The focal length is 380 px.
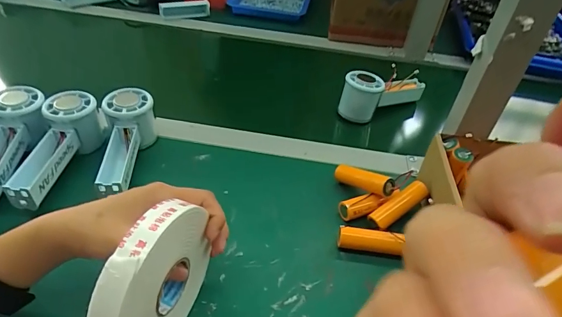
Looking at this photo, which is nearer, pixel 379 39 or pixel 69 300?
pixel 69 300

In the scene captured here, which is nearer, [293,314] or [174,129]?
[293,314]

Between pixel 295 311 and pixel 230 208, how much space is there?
0.427ft

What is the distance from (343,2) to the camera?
677mm

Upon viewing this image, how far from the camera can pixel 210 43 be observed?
2.690 ft

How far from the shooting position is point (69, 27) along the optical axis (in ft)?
2.933

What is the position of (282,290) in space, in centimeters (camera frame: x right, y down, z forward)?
(0.2, 12.3, 34.7)

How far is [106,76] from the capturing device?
0.972m

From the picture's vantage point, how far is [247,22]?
30.59 inches

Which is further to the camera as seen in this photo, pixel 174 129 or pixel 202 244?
pixel 174 129

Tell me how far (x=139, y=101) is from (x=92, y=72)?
0.637m

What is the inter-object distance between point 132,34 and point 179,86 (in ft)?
0.575

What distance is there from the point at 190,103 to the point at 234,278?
76.1 cm

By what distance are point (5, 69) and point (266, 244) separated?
1179 mm

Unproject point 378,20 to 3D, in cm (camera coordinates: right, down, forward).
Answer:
(19.6, -27.6, 76.3)

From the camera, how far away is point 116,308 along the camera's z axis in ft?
0.704

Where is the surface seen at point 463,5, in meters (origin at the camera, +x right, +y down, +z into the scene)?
(0.430, -0.360, 0.902)

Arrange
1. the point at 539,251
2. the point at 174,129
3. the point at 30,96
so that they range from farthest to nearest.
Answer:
1. the point at 174,129
2. the point at 30,96
3. the point at 539,251

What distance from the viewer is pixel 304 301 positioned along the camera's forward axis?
339 mm

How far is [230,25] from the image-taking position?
804mm

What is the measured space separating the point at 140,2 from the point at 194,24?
0.400 feet

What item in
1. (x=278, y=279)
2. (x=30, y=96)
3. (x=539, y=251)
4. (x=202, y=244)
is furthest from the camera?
(x=30, y=96)

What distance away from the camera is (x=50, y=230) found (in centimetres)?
27.2
